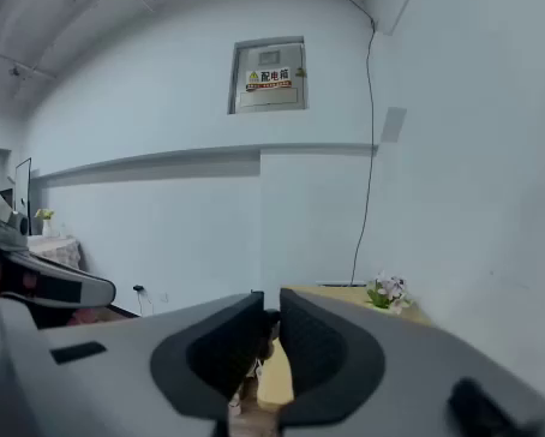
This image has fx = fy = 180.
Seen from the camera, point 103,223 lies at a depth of 1314 mm.
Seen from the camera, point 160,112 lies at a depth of 995 mm.
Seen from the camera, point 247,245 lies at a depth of 1174 mm.
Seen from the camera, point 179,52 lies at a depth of 937 mm.
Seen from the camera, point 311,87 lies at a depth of 877 mm.
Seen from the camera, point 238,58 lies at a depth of 940 mm.
